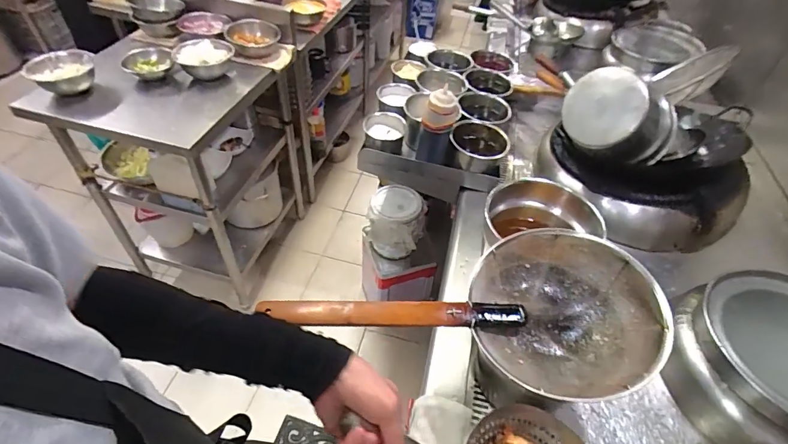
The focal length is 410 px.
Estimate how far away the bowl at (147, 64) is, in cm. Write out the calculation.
Edges: (120, 64), (174, 64)
Actual span ≈ 16.5 cm
Span in the image = 174 - 120 = 54 px
Distance from the camera = focal length · actual span / span in the image = 410 · 16.5 / 54 = 125.3 cm
